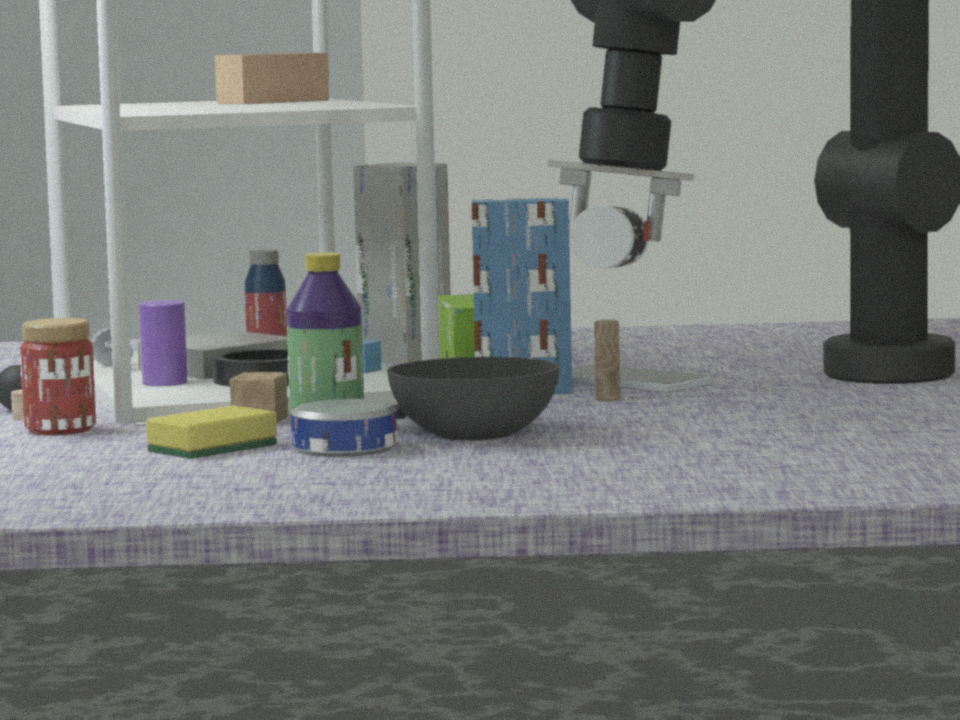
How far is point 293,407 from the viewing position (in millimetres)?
2131

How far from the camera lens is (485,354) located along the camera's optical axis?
2.316 metres

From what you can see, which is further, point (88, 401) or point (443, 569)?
point (443, 569)

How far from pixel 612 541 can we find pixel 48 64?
1.038 meters

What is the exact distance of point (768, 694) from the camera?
355.0cm

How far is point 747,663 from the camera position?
372.4 cm

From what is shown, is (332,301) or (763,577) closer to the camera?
(332,301)

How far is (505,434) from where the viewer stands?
2073 mm

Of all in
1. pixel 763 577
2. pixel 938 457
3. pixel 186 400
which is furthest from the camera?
pixel 763 577

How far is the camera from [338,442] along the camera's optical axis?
78.79 inches

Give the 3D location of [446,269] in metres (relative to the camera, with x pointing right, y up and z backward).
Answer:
(-0.034, 0.093, -2.579)

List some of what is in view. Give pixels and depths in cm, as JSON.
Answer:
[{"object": "jar", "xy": [57, 376], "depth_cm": 213.7}]

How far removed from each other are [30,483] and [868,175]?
85.1 cm

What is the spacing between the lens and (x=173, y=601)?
13.843 feet

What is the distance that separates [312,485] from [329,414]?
0.424ft

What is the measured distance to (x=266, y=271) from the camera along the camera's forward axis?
2.563m

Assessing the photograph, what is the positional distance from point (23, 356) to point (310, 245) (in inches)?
218.86

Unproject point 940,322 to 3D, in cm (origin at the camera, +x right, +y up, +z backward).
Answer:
(51.0, 4.2, -279.5)
